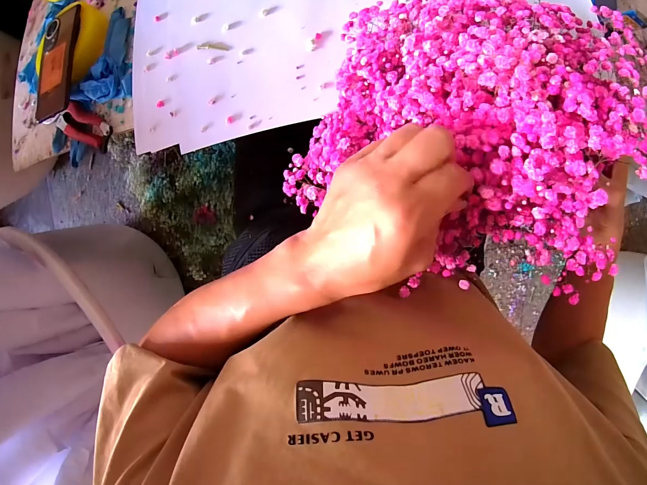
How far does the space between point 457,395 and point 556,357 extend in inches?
9.63

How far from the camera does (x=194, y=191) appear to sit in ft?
3.17

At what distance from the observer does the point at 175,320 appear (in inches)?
11.01

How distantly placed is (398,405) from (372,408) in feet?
0.05

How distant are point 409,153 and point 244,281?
6.13 inches

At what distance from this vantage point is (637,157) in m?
0.16

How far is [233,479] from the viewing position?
0.15 metres

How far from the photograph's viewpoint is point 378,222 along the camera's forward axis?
18.9cm

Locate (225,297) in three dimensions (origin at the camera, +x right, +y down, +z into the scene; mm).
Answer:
(-81, 43, 263)

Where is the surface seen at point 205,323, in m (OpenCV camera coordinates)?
(-0.103, 0.066, 0.268)

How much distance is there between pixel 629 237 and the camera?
1042mm

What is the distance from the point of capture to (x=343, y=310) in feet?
0.85

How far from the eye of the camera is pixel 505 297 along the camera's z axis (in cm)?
112.0

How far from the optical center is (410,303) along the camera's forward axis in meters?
0.26

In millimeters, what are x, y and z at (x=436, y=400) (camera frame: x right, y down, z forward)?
(66, 97, 179)
